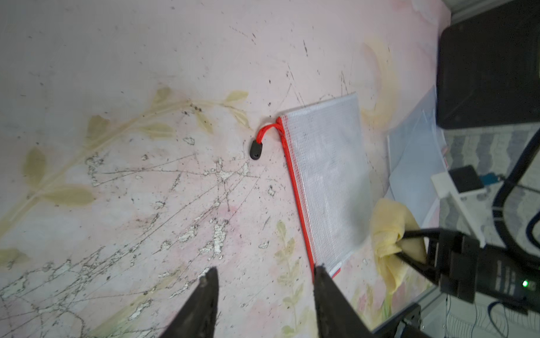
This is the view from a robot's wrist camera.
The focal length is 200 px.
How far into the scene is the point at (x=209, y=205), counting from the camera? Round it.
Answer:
8 in
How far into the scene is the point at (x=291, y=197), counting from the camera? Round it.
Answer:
10 in
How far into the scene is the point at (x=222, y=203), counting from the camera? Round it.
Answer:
8 in
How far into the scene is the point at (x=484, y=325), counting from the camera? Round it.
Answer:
21 in
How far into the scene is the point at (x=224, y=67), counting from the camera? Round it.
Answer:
8 in
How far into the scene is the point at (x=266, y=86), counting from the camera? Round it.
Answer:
9 in
